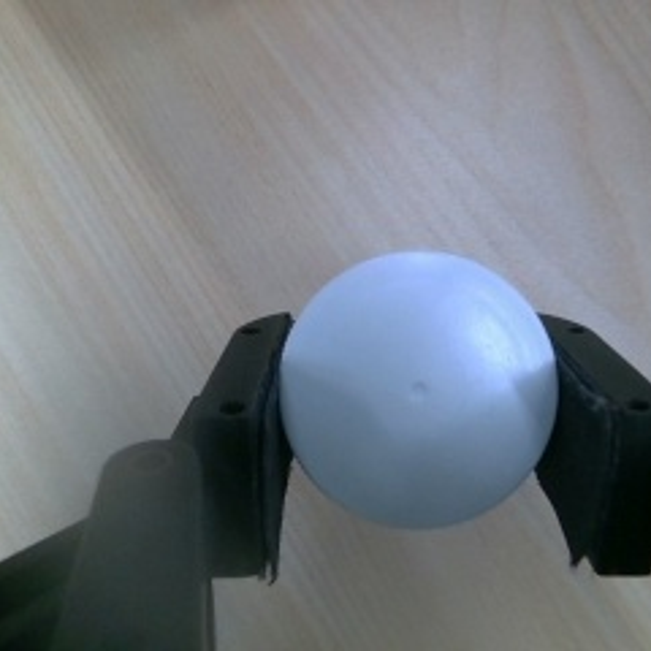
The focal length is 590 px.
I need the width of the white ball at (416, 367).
4.0 cm
